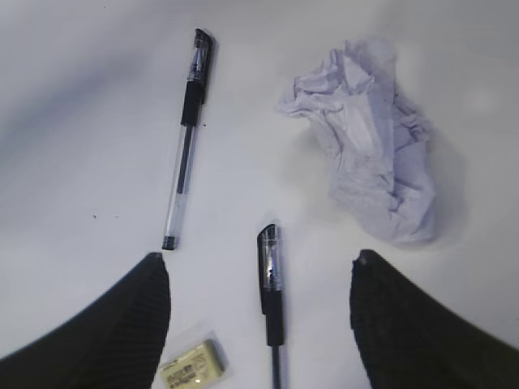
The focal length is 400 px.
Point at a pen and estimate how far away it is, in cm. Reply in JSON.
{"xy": [199, 70], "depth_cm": 27.4}
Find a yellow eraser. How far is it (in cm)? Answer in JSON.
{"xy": [197, 369], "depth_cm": 23.3}
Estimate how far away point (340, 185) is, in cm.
21.5
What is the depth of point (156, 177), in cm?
27.5
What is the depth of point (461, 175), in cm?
22.7
